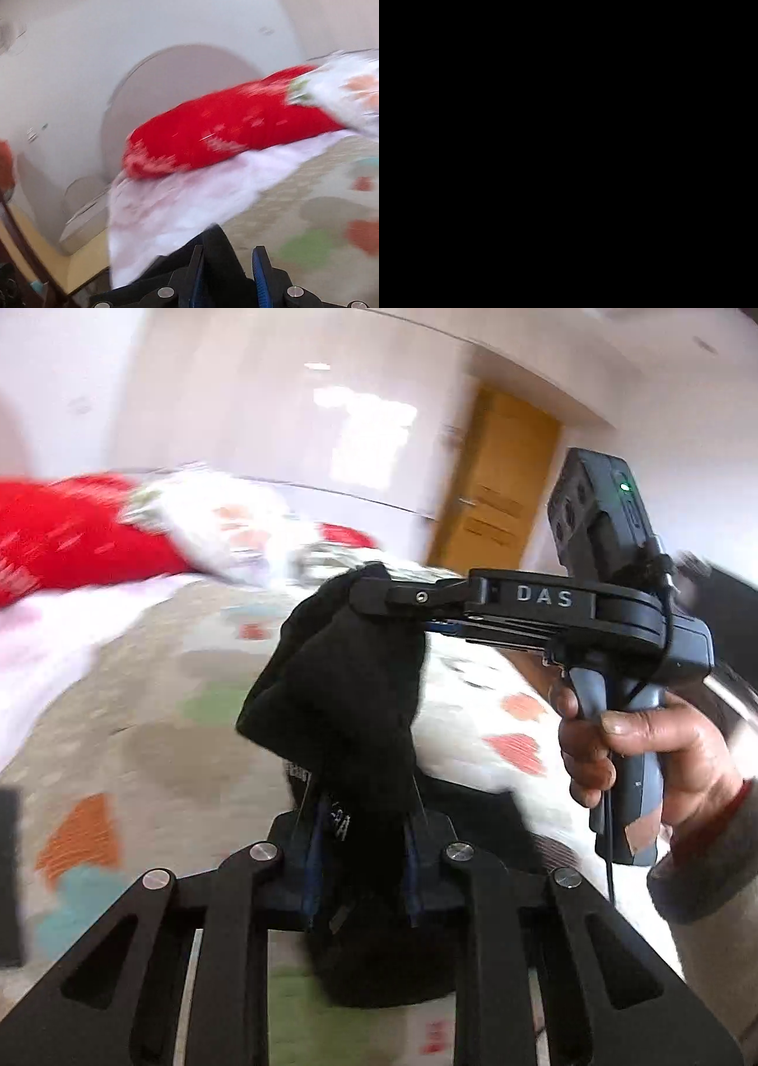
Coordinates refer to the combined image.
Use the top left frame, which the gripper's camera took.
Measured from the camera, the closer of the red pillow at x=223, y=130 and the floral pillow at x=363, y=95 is the floral pillow.
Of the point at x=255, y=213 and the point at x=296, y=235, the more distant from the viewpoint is the point at x=255, y=213.
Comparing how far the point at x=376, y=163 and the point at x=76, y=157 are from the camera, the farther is the point at x=76, y=157.
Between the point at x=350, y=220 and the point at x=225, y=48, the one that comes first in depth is the point at x=350, y=220.
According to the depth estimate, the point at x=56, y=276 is 0.724 metres from the camera.
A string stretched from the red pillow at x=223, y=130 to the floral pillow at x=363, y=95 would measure 0.470 metres.
